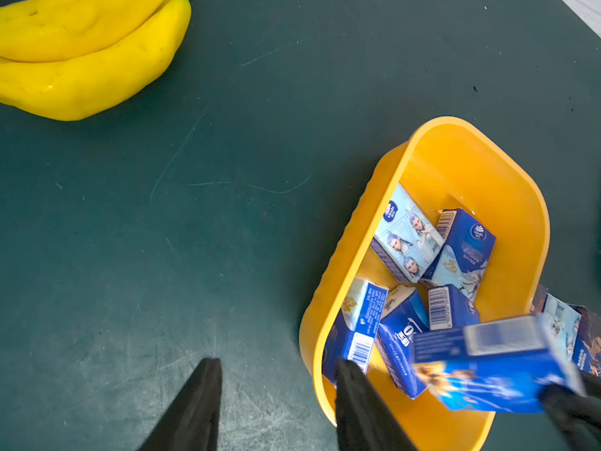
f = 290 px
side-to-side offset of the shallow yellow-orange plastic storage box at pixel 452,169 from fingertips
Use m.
0.170 meters right
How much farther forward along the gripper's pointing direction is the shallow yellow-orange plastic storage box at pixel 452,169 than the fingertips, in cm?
21.2 centimeters
